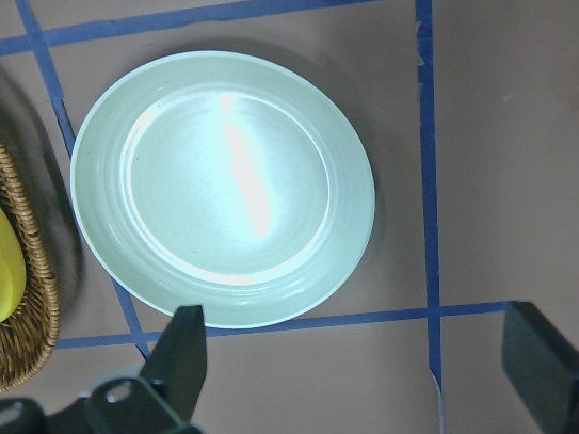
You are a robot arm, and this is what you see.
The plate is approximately 7.7 inches in width.
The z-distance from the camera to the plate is 13.3 inches.
